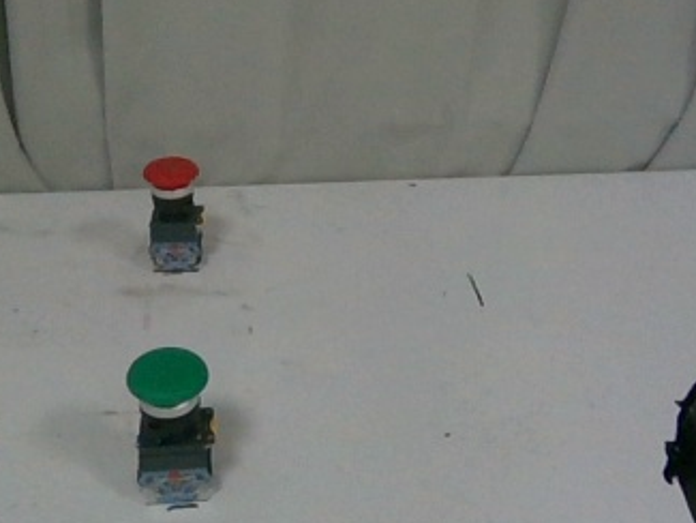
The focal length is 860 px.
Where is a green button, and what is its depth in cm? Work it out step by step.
Pixel: (165, 378)
Opposite edges: (127, 378), (206, 378)
Apparent size = 206 − 127 = 79 px
Real size ≈ 3.7 cm
Depth = focal length × real size ÷ apparent size = 860 × 3.7 ÷ 79 = 40.3 cm
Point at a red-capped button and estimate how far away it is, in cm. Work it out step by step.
Pixel: (174, 172)
Opposite edges: (144, 173), (198, 173)
Apparent size = 198 − 144 = 54 px
Real size ≈ 3.6 cm
Depth = focal length × real size ÷ apparent size = 860 × 3.6 ÷ 54 = 57.3 cm
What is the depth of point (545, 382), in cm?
50.1
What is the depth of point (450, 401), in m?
0.489
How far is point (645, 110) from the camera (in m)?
0.679
